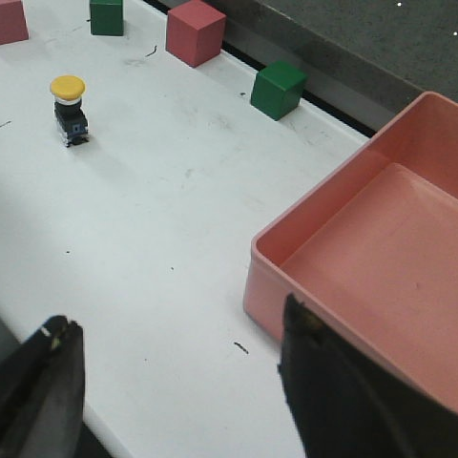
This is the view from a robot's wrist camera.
On screen, must the salmon-pink plastic bin at column 376, row 248 move down or up to reach the yellow-capped push button?
Up

Is the yellow-capped push button thinner than 2 cm across?
No

In terms of the image's left and right, which way does the salmon-pink plastic bin at column 376, row 248 go to reach the yellow-capped push button?
Left

